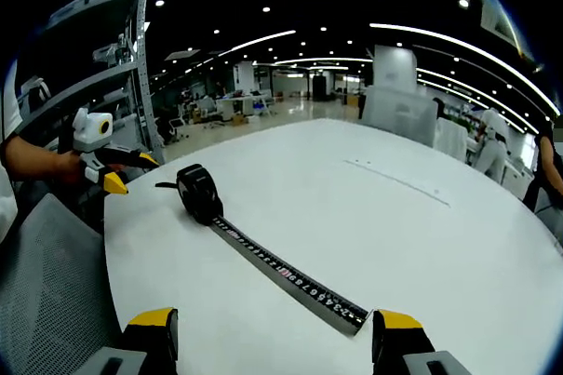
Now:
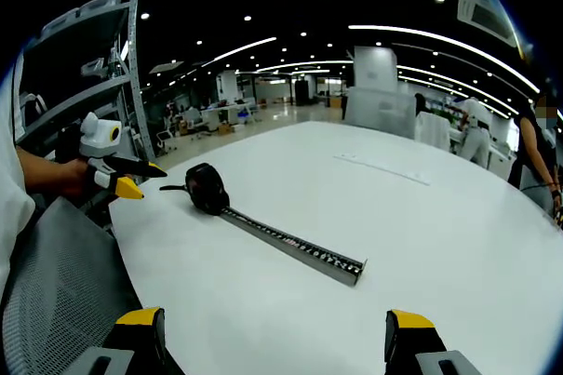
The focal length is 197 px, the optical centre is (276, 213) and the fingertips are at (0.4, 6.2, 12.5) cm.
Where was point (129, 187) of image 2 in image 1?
[116, 184]
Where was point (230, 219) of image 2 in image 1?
[220, 232]
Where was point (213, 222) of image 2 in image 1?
[203, 230]
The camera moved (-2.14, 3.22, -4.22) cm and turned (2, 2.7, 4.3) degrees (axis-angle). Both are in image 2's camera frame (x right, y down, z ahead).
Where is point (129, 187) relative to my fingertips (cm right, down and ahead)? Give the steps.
Match in image 1: (116, 184)
Lens distortion: too large to triangulate
Depth by eye: about 21.7 cm
Right of the camera: about -20.4 cm
Down from the camera: about -3.6 cm
From the fingertips = (right, down, depth) - fingertips = (-20.4, -3.6, 21.7) - (0.4, 6.2, 12.5) = (-20.8, -9.8, 9.2) cm
If I closed now, would that point be between the fingertips? no
